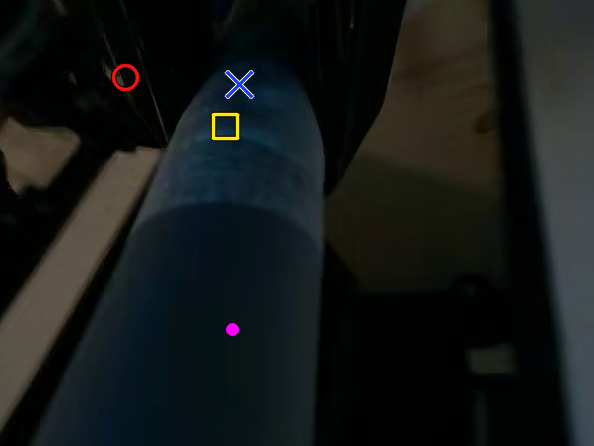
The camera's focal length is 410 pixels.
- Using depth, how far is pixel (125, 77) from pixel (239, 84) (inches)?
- 0.8 inches
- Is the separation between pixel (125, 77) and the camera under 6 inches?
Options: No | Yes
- Yes
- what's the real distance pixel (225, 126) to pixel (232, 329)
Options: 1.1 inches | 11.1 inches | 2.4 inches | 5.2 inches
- 1.1 inches
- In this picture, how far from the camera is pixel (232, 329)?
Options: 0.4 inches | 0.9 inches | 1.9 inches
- 1.9 inches
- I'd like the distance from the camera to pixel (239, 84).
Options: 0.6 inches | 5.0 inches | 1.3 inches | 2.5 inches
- 2.5 inches
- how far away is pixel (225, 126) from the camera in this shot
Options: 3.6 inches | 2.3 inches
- 2.3 inches
